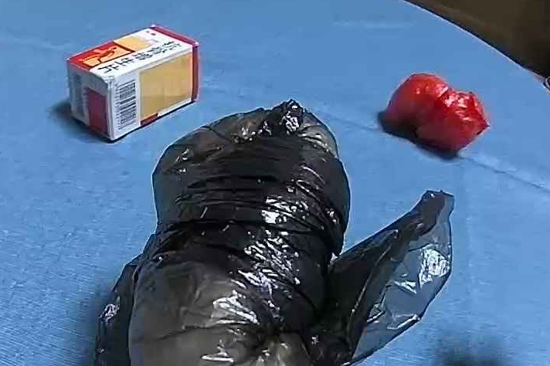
Going straight from the small box at (130, 79) to the black bag at (238, 310) covers 23 cm.
As far as I can tell, the black bag at (238, 310) is 9 cm from the camera.
Measured end to end, the small box at (130, 79) is approximately 9 cm.
